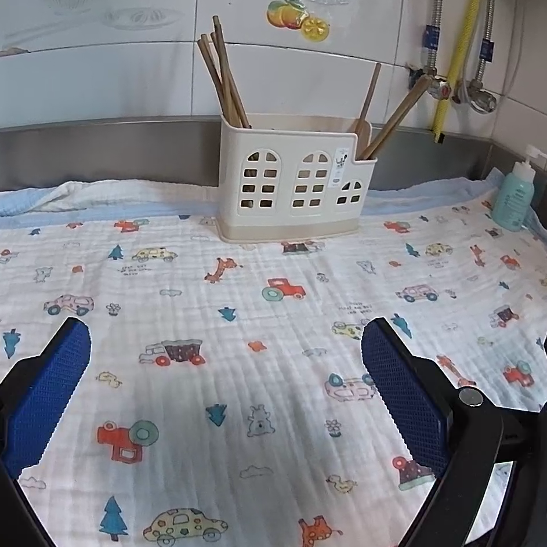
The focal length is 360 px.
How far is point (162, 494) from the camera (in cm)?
17.9
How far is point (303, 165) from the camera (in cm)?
38.8
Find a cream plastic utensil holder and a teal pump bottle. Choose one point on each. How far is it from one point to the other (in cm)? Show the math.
Cream plastic utensil holder: pixel (290, 178), depth ≈ 39.6 cm
Teal pump bottle: pixel (513, 202), depth ≈ 49.0 cm
Gap in the image plane ≈ 44.4 cm
Depth gap = 49.0 - 39.6 = 9.4 cm
Straight-line distance = √(gap in the image plane² + depth gap²) = √(44.4² + 9.4²) = 45.4 cm
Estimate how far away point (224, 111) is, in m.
0.373
